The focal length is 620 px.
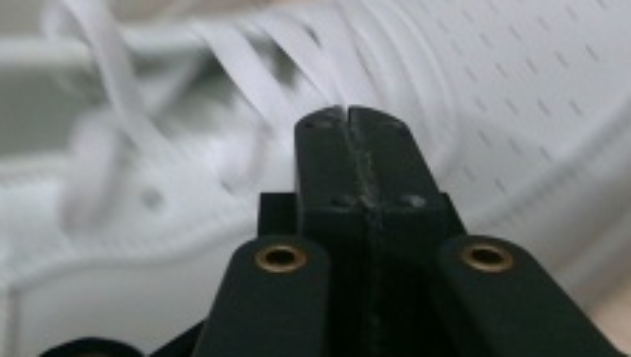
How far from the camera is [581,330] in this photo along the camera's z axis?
0.06 metres

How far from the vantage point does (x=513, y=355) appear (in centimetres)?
5.9

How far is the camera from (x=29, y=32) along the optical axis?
0.20 meters

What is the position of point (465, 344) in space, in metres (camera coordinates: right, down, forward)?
(0.015, 0.017, 0.065)

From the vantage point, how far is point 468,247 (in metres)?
0.07

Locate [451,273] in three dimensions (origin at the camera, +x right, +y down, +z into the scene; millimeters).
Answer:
(15, 10, 71)

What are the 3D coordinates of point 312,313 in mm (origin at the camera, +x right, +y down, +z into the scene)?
(0, 14, 64)

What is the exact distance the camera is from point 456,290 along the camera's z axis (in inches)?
2.68

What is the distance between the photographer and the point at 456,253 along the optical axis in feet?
0.24

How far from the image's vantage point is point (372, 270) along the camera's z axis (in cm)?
8.1

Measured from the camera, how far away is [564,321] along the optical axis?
63 millimetres

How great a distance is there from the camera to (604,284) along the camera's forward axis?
0.551 feet
